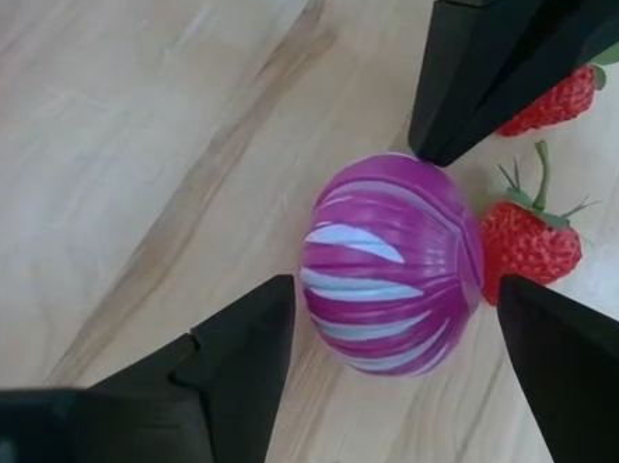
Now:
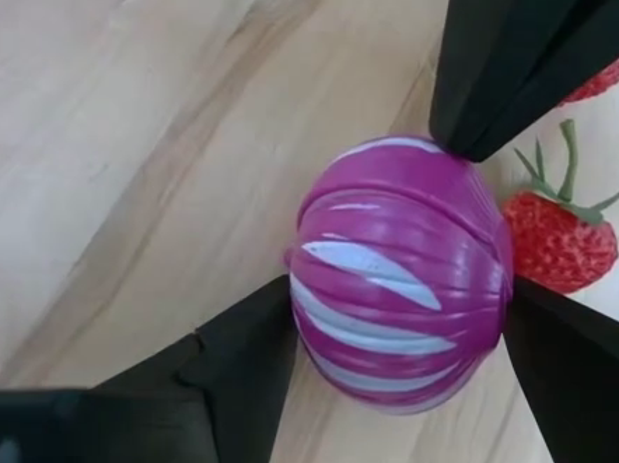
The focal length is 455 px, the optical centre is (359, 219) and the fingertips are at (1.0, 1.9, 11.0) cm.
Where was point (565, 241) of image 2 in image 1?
[534, 242]
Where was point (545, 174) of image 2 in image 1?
[521, 186]
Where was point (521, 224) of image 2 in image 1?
[499, 227]
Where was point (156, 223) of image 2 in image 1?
[199, 219]
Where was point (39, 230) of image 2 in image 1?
[107, 223]
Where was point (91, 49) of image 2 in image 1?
[151, 79]
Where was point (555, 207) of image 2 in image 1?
[527, 214]
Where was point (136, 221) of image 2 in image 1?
[184, 217]
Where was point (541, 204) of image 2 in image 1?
[515, 211]
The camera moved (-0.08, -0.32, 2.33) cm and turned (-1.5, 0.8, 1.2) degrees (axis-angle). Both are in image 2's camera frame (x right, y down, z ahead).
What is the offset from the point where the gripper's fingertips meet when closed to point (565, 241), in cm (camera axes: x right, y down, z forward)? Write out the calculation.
Match in image 1: (534, 242)
Lens distortion: small
Without the rotation = (534, 242) rotated by (1.5, -0.8, -1.2) degrees = (527, 226)
Parallax in x = 527 - 565 = -38 px
Pixels from centre = 527 - 359 = 168 px
Depth = (focal length * move right - pixels from centre * move ahead) / parallax = (455 * (-0.08) - 168 * 2.33) / (-38) = (-36.4 - 391.44) / (-38) = -427.84 / (-38) = 11.3 cm
Right of the camera = (x - centre x) * depth / focal length = (565 - 359) * 11.3 / 455 = 5.1 cm
Down from the camera = (y - centre y) * depth / focal length = (241 - 219) * 11.3 / 455 = 0.5 cm
Offset = (right, down, depth) - fingertips = (5.1, 0.5, 11.3) - (1.0, 1.9, 11.0) = (4.1, -1.4, 0.3) cm
If I closed now, would that point be between the fingertips? maybe
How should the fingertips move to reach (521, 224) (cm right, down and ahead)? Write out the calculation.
Match in image 1: (499, 227)
Lens distortion: small
Without the rotation = (499, 227) rotated by (1.5, -0.8, -1.2) degrees = (492, 212)
Parallax in x = 492 - 521 = -29 px
Pixels from centre = 492 - 359 = 133 px
Depth = (focal length * move right - pixels from centre * move ahead) / parallax = (455 * (-0.08) - 133 * 2.33) / (-29) = (-36.4 - 309.89) / (-29) = -346.29 / (-29) = 11.9 cm
Right of the camera = (x - centre x) * depth / focal length = (521 - 359) * 11.9 / 455 = 4.2 cm
Down from the camera = (y - centre y) * depth / focal length = (224 - 219) * 11.9 / 455 = 0.1 cm
Offset = (right, down, depth) - fingertips = (4.2, 0.1, 11.9) - (1.0, 1.9, 11.0) = (3.2, -1.8, 0.9) cm
If I closed now, would that point be between the fingertips? no
